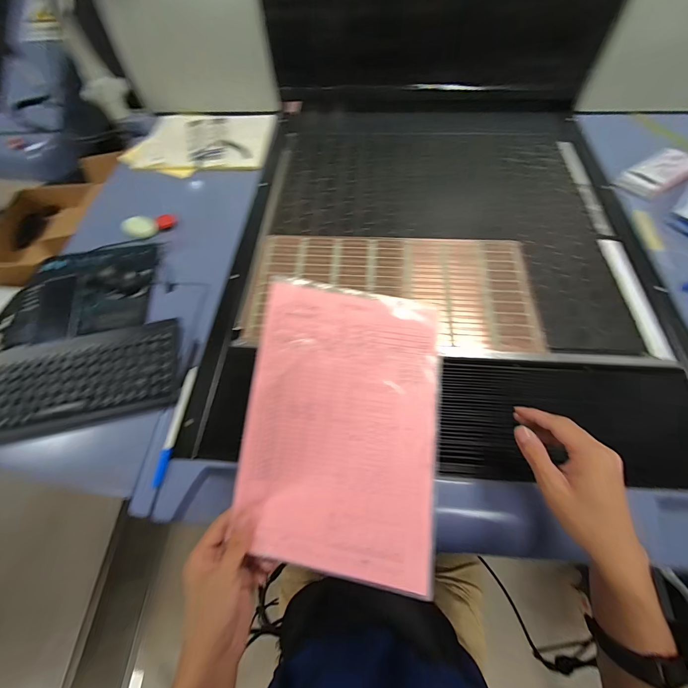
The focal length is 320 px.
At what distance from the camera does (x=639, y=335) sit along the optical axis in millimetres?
516

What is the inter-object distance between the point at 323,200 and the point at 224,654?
73.8 centimetres

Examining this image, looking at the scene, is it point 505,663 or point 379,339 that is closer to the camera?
point 379,339

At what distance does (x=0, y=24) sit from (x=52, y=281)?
4.716ft

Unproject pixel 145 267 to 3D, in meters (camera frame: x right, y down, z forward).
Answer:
(-0.392, -0.151, 0.623)

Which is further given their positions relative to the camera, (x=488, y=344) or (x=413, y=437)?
(x=488, y=344)

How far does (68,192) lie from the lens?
44.71 inches

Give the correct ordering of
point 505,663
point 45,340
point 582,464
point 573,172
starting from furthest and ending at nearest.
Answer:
1. point 505,663
2. point 573,172
3. point 45,340
4. point 582,464

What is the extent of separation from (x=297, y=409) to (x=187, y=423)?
0.681ft

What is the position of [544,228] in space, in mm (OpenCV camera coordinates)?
(404, -232, 635)

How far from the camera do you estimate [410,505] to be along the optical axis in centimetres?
30.8

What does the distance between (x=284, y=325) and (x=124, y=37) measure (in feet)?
3.214

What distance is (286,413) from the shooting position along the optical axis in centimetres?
36.0

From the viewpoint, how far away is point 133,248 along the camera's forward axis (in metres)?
0.655

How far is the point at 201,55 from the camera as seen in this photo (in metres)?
0.834

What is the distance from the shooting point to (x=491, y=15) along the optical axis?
119.1 centimetres

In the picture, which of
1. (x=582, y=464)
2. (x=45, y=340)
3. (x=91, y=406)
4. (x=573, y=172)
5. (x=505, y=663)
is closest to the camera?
(x=582, y=464)

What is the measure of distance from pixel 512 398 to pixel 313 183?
619 millimetres

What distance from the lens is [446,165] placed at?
74.2 centimetres

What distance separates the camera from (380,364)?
382 millimetres

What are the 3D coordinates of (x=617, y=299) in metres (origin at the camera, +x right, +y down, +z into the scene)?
(0.472, -0.077, 0.544)

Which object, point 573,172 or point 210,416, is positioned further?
point 573,172

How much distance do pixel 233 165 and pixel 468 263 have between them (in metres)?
0.614
